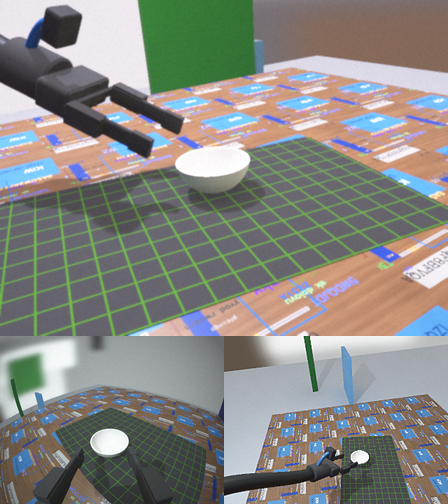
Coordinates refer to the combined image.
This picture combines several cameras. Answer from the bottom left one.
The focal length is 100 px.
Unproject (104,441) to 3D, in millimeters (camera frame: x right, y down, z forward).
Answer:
(-20, 55, 247)

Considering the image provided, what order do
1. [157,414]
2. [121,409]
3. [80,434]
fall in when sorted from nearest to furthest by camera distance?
[80,434]
[157,414]
[121,409]

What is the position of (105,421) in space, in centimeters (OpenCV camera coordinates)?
(-2.3, 0.4, 35.0)

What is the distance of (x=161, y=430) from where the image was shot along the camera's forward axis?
29.1 cm

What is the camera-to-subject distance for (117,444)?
240mm

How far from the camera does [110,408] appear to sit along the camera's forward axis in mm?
444

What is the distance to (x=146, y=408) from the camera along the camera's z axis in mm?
448

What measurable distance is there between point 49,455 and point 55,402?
46.5 centimetres

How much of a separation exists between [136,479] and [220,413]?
785 millimetres

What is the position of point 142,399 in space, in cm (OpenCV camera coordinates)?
(18.3, -12.3, 55.8)

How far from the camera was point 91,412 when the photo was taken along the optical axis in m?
0.418

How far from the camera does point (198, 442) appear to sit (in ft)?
0.727

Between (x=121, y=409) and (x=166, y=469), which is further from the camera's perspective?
(x=121, y=409)

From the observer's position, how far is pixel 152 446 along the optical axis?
0.233 m

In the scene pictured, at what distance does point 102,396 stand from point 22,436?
1.667 feet

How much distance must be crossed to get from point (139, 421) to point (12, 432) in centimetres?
56.8

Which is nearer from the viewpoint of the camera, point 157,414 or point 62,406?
point 157,414

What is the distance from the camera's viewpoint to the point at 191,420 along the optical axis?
0.343 m

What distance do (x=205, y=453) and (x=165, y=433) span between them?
155 millimetres

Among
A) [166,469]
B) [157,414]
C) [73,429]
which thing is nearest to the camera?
[166,469]

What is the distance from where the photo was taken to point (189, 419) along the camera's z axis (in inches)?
13.83

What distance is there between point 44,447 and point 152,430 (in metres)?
0.339
